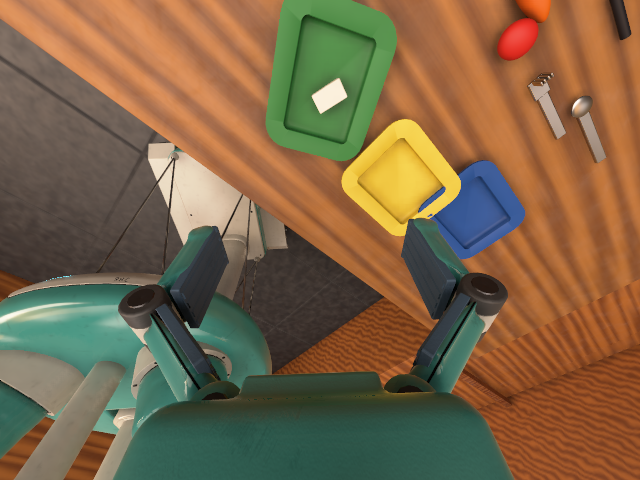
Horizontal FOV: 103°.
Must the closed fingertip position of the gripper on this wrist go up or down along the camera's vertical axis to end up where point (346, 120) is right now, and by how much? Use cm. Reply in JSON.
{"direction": "up", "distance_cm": 20.6}

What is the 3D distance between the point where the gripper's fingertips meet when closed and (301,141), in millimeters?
348

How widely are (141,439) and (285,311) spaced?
1804mm

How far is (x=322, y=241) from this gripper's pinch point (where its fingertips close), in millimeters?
447

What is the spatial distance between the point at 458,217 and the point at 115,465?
855 millimetres

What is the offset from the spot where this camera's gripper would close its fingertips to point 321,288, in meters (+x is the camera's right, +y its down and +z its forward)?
(0.013, 0.319, 1.533)

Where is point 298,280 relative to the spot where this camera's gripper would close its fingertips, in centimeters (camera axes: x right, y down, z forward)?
(-13.4, 25.8, 148.3)

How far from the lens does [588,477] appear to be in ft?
4.20

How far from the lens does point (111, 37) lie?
14.34 inches

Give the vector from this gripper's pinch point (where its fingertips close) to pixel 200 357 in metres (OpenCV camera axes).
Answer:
(-0.031, 0.034, -0.064)

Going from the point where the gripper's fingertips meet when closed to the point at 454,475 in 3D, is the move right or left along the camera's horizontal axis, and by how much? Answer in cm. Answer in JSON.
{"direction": "right", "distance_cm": 2.5}

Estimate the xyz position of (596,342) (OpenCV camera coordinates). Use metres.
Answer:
(1.486, 0.551, 1.363)

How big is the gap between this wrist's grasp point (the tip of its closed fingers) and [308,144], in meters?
0.35

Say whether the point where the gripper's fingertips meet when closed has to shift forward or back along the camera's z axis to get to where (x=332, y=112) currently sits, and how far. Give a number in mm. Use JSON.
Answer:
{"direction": "forward", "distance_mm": 293}

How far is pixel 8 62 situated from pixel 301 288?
159.0cm

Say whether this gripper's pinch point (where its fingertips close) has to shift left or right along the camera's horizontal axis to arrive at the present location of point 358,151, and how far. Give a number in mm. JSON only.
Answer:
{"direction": "right", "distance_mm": 72}

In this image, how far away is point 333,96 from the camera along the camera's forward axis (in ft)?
1.31

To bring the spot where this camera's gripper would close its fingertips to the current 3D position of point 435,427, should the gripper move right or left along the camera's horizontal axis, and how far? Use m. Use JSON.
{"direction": "right", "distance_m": 0.024}

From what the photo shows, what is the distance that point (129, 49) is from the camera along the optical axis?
1.223ft

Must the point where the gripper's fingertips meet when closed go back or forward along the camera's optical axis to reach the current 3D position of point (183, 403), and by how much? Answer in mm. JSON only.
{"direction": "back", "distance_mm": 83}
